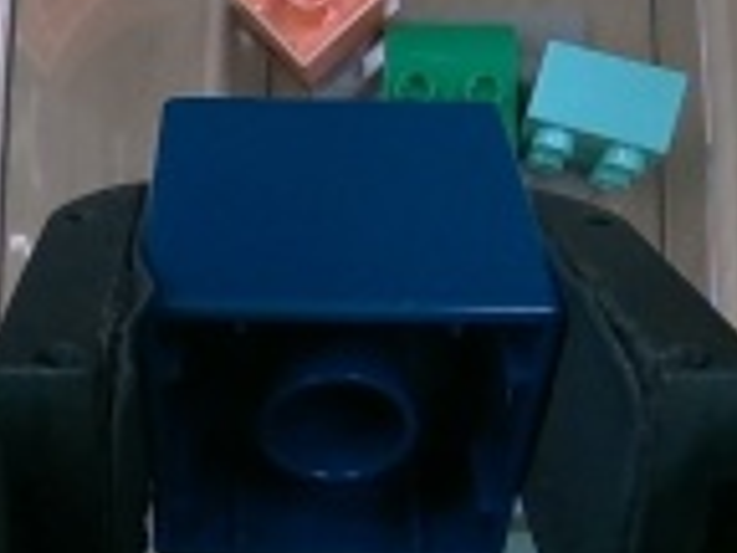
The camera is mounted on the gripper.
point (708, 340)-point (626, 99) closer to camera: Point (708, 340).
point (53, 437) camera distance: 2.9 inches.
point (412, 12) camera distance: 11.7 inches.
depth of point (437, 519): 4.3 inches.
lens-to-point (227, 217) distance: 3.8 inches.
